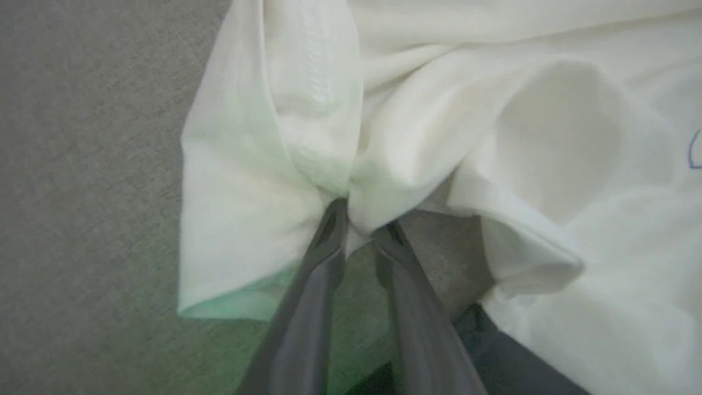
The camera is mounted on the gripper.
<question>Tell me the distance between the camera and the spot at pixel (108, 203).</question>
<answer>9.6cm</answer>
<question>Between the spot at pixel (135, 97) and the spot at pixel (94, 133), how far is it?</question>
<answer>2.1cm</answer>
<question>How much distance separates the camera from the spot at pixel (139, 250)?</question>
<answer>9.5cm</answer>
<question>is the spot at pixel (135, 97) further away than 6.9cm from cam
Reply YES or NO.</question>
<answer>YES</answer>
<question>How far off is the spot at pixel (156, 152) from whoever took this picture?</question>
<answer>10.0cm</answer>
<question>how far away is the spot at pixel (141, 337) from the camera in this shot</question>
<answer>9.1cm</answer>
